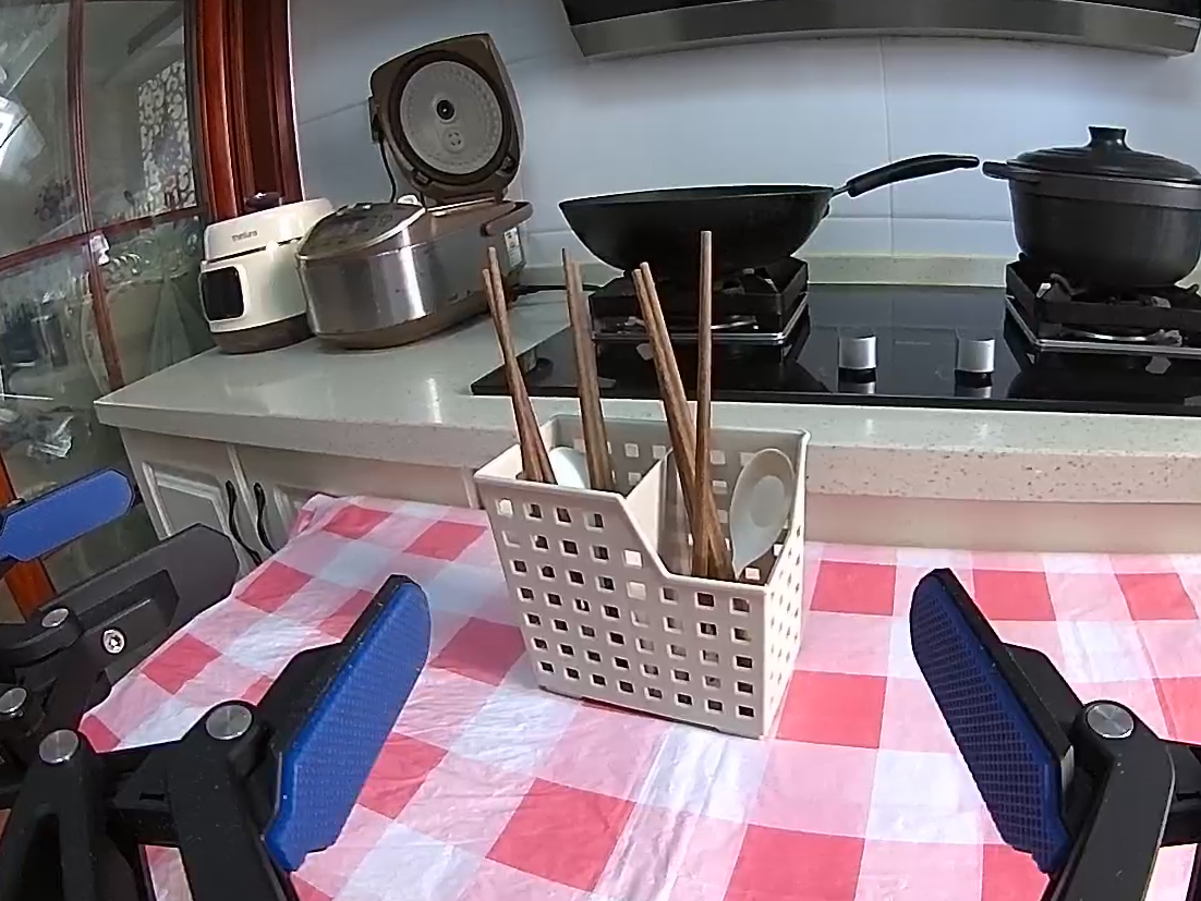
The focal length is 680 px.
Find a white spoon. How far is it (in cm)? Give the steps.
Position in the image: (761, 510)
Edge pixels: (757, 559), (765, 449)
Span in pixels = √((765 - 757)² + (559 - 449)²) = 110 px
Real span ≈ 6.0 cm
Distance = focal length · real span / span in pixels = 680 · 6.0 / 110 = 37.1 cm
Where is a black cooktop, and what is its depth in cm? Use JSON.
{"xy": [918, 323], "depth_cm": 70.4}
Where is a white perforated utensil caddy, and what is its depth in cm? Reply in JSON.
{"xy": [627, 632], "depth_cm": 32.6}
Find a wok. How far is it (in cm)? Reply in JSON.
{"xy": [761, 224], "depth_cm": 64.1}
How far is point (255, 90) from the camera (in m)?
1.131
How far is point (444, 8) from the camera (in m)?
1.015
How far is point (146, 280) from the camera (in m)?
1.185
